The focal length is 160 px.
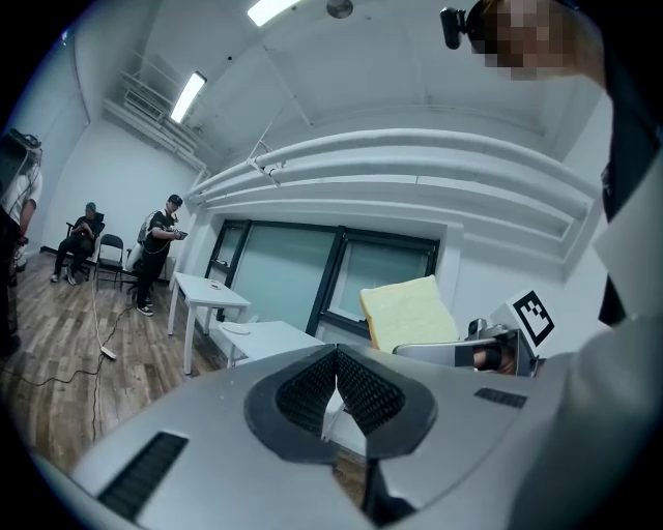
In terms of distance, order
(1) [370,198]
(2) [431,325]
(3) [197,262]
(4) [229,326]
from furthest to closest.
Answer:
(3) [197,262]
(1) [370,198]
(4) [229,326]
(2) [431,325]

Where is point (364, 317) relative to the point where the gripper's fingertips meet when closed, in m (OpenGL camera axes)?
(0.264, -0.405, -1.237)

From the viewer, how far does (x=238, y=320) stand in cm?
140.2

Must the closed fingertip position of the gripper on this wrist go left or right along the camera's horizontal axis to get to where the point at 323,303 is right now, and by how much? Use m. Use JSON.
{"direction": "left", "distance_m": 0.102}

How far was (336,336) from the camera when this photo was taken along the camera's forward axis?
55.68 inches

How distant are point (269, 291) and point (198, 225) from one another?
261.3 centimetres

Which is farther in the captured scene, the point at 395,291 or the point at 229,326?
the point at 229,326

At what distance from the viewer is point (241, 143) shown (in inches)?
88.90

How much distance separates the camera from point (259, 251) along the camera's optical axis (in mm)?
2129

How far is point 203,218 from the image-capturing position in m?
2.74

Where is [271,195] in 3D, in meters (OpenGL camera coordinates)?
(-0.746, 0.862, -1.724)

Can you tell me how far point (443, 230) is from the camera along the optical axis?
985mm

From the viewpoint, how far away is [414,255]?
1262mm

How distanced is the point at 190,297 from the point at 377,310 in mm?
1401

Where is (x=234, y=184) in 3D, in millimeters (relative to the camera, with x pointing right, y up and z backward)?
(-1256, 1037, -1660)

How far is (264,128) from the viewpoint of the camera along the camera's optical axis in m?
1.90

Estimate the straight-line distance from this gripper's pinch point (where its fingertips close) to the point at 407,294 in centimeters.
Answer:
11.0

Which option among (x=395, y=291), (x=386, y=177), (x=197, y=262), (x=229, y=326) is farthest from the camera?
(x=197, y=262)

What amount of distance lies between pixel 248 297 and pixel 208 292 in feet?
2.59

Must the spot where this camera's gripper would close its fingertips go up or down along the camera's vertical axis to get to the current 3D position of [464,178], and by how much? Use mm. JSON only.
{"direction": "up", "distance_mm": 578}

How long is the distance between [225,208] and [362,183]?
244.0cm

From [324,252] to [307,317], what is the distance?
0.72 meters

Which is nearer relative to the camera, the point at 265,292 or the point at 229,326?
the point at 229,326

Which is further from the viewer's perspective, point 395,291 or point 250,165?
point 250,165

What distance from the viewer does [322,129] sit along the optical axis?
5.292 ft

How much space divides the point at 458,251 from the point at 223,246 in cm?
348.9

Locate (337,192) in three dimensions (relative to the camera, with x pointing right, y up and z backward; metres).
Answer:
(0.033, 0.683, -1.355)
